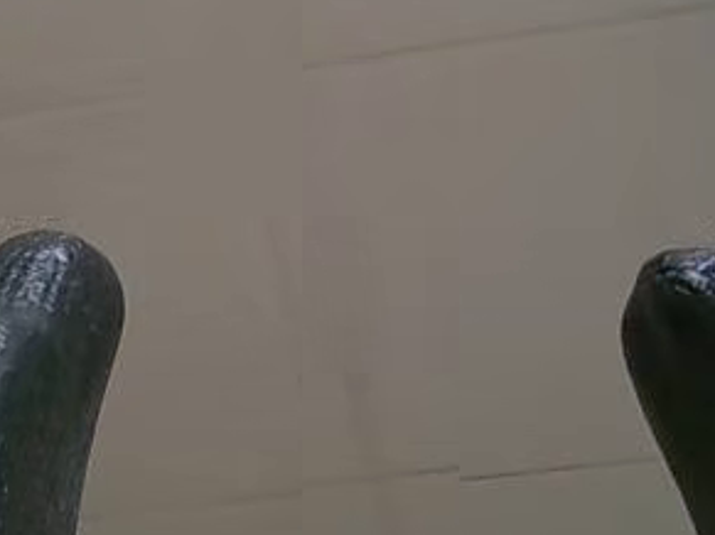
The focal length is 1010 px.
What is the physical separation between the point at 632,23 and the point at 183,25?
0.584 ft

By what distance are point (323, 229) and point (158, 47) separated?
0.378 ft

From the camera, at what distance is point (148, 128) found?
43.8cm

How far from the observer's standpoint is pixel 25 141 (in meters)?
0.449

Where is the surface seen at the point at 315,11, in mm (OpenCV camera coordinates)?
(-17, -102, 391)

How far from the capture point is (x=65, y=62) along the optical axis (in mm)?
418

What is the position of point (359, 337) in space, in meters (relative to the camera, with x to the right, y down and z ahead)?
(0.001, 0.035, 0.512)

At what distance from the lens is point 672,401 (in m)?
0.096

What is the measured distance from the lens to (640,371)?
0.338 feet

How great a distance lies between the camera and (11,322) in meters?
0.079

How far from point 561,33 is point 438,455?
267 millimetres

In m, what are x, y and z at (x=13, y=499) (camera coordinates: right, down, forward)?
(-0.023, 0.016, 0.068)

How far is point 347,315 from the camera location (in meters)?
0.502

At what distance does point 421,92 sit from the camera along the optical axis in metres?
0.412

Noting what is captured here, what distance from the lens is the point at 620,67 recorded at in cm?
39.5
